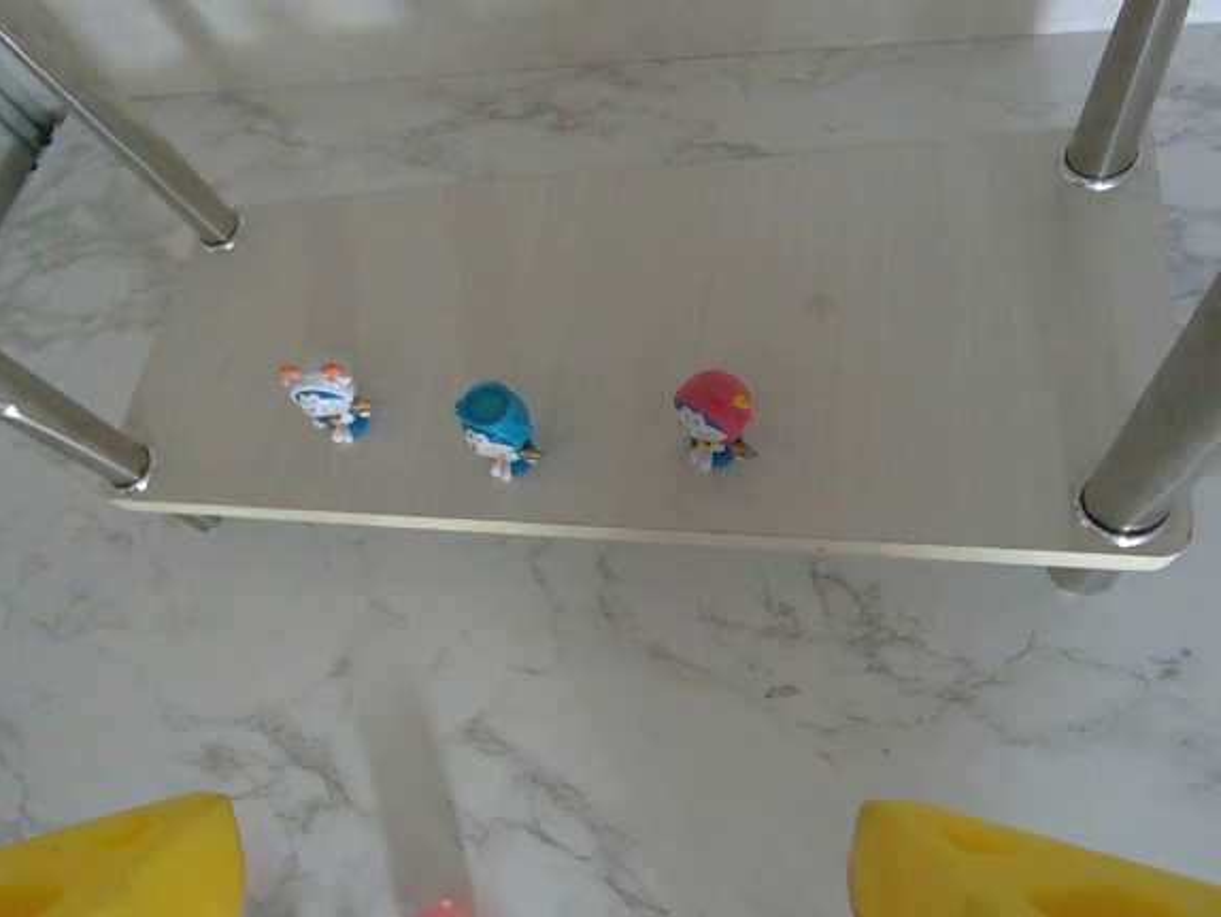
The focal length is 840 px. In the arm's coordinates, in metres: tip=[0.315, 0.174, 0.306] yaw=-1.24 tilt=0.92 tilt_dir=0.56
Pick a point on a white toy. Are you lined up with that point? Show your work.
White toy: pixel (324, 396)
Spot straight below the gripper: (752, 904)
Error right in the image: about -0.163 m
Error up in the image: about 0.210 m
Image right, in the arm's axes = (cos(yaw), sin(yaw)) = (cos(-1.24), sin(-1.24)) = (0.325, -0.946)
Image up, in the arm's axes = (-sin(yaw), cos(yaw)) = (0.946, 0.325)
Move = error right * image right + error up * image up = -0.163 * (0.325, -0.946) + 0.210 * (0.946, 0.325) = (0.146, 0.222) m
New position = tip + move = (0.315, 0.174) + (0.146, 0.222) = (0.461, 0.396) m
Length of the move = sqrt(0.146^2 + 0.222^2) = 0.266 m
Lined up (within 0.02 m)? 0.266 >= 0.02, so no
